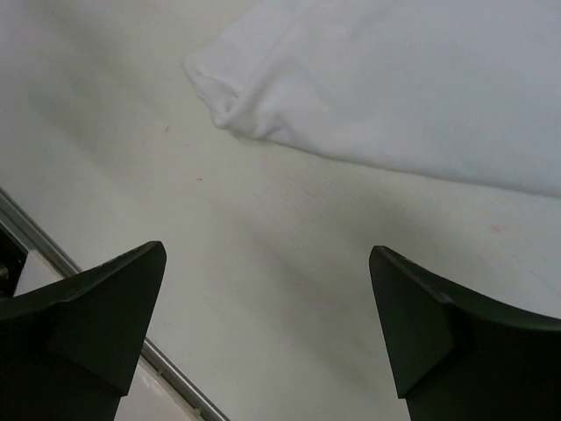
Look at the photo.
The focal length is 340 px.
### What distance is pixel (444, 214) from the camera at (mm)? Answer in a sentence.
The camera is separated from pixel (444, 214) by 228 mm.

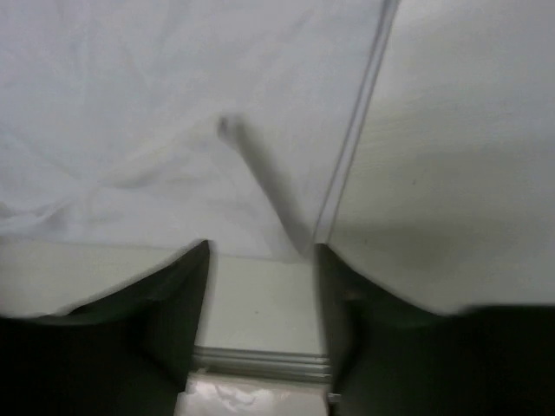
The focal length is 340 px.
### What distance is pixel (357, 315) from the camera at (mm)? Answer in a sentence.
The camera is separated from pixel (357, 315) by 73 mm.

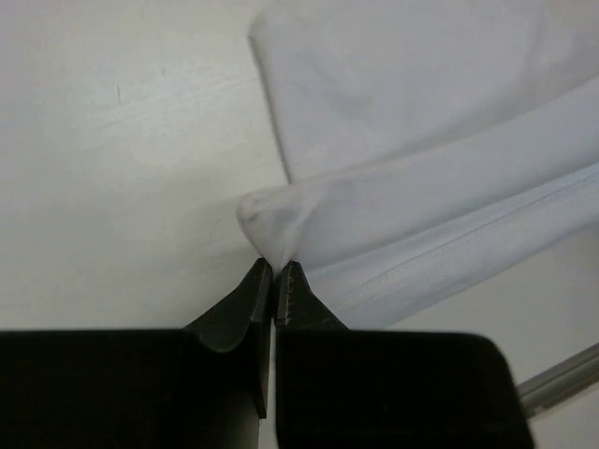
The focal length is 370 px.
### What distance is pixel (477, 303) from the camera at (mm)? Answer in a sentence.
The camera is separated from pixel (477, 303) by 288 mm.

